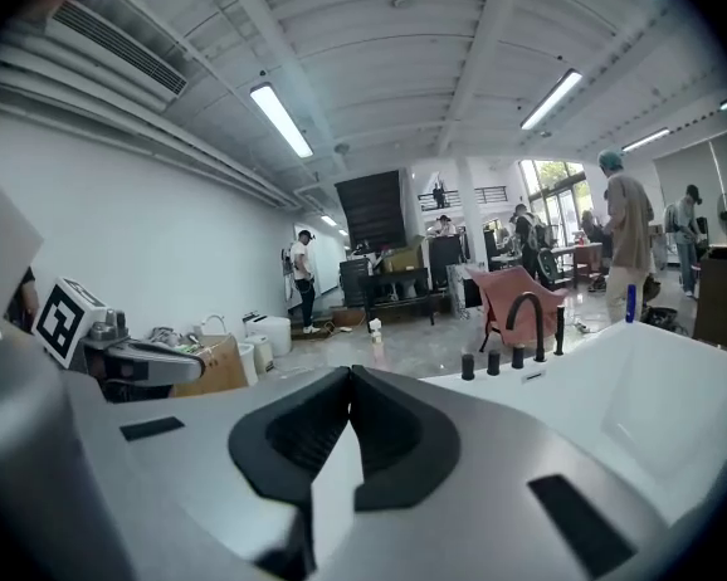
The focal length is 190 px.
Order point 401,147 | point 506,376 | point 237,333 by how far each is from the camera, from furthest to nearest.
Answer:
point 401,147, point 237,333, point 506,376

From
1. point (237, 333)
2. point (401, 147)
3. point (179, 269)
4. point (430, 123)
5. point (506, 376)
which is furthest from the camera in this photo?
point (401, 147)

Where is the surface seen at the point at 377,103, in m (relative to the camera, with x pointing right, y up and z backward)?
(0.199, 2.240, -1.683)

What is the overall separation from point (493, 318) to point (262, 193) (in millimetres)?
3944

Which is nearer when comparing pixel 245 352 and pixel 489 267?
pixel 245 352

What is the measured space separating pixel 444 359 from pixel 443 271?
6.166ft

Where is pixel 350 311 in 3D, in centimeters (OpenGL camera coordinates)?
(-23.2, -36.9, -334.3)

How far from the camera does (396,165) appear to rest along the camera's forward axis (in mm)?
2954

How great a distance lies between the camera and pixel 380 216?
450.5cm

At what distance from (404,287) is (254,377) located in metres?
2.702

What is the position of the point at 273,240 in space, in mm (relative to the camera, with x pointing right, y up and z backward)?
(-1858, 1011, -3598)

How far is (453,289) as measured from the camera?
289.9 cm

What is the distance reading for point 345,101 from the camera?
1579mm

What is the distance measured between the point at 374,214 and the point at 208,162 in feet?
11.763

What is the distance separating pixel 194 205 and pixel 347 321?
2931 mm

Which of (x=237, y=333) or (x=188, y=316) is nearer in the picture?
(x=188, y=316)

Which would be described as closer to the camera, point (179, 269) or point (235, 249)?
point (179, 269)

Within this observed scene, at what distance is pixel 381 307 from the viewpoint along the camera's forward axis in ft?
9.791

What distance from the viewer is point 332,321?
3.325 meters

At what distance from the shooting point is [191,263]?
1.774 meters

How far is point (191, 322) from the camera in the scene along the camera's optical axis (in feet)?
5.629

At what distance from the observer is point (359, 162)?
9.569 feet

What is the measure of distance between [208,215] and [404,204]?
3.930m
